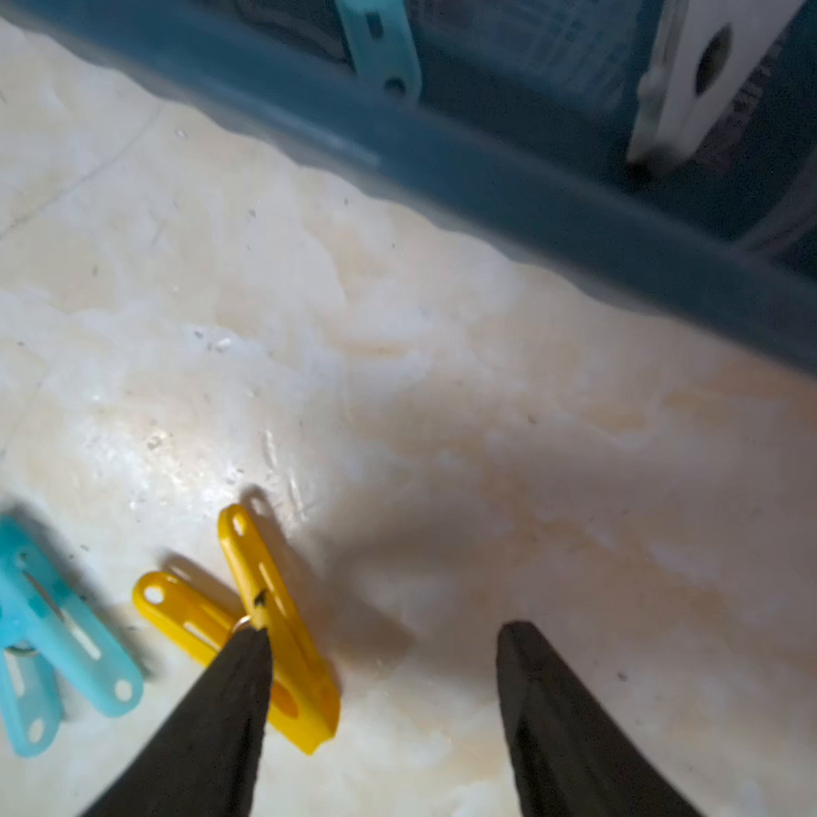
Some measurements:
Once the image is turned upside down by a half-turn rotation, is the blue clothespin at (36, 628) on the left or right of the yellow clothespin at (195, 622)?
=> Right
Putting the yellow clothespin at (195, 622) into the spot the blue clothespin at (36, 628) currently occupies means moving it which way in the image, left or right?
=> Left
